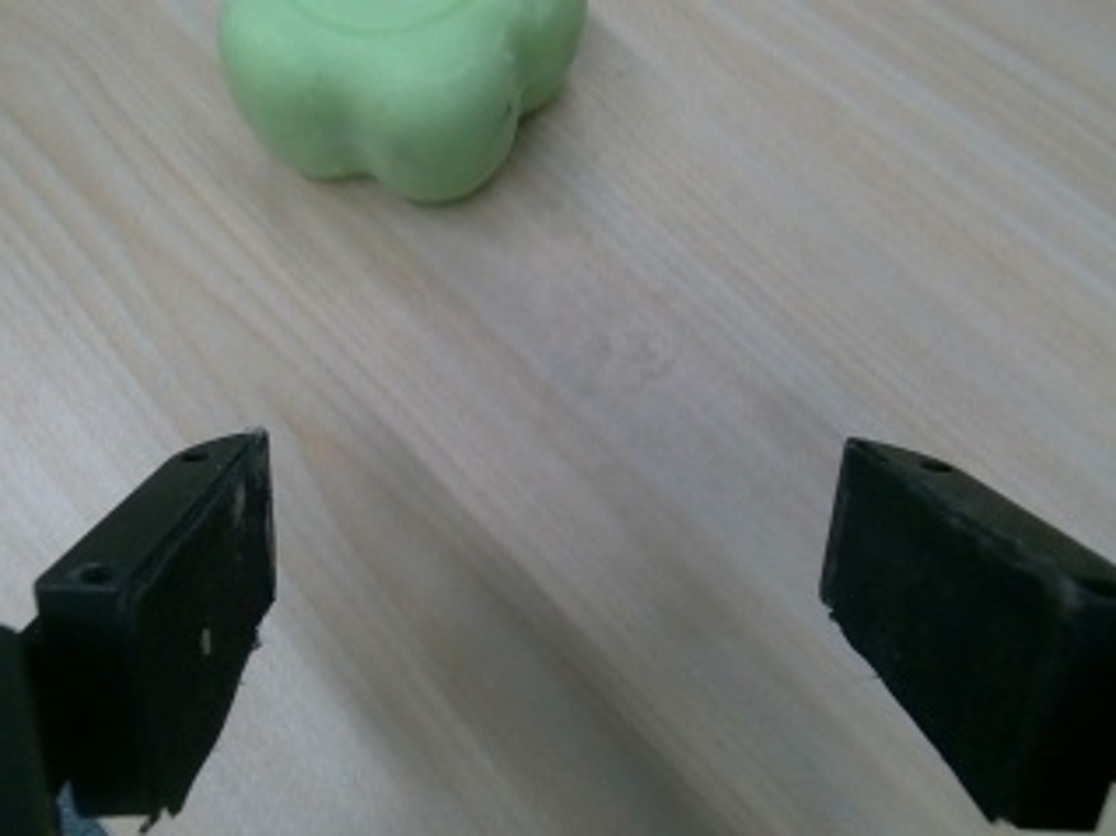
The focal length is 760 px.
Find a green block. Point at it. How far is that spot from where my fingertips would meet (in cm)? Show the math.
Where the fingertips would meet: at (534, 463), depth ≈ 11.2 cm
Green block: at (411, 82), depth ≈ 11.9 cm
Forward = object depth - fingertip depth = 11.9 - 11.2 = 0.7 cm
Right of the fingertips ≈ -1.9 cm
Down from the fingertips ≈ -5.9 cm
Distance = √(forward² + right² + down²) = √(0.7² + (-1.9)² + (-5.9)²) = 6.2 cm
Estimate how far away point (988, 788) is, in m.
0.070
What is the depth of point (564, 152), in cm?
15.5
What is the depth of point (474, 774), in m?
0.129
